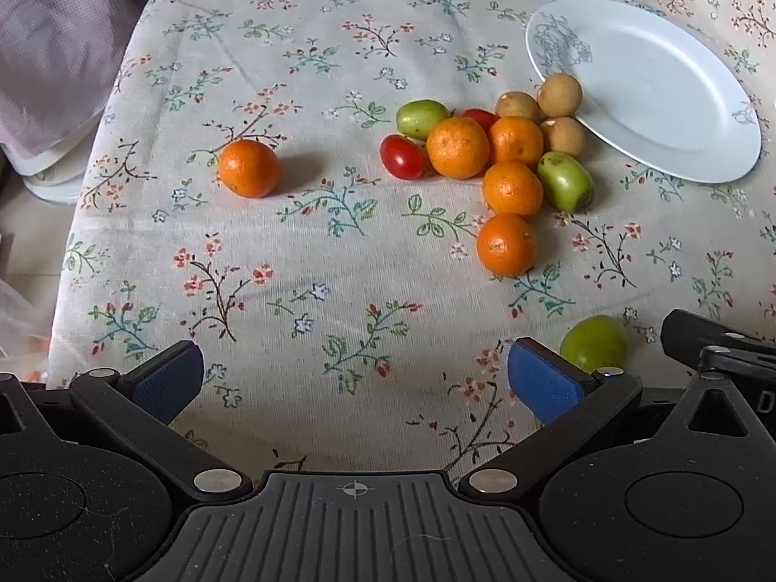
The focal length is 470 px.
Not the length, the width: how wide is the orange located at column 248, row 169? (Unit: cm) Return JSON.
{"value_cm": 3.3}
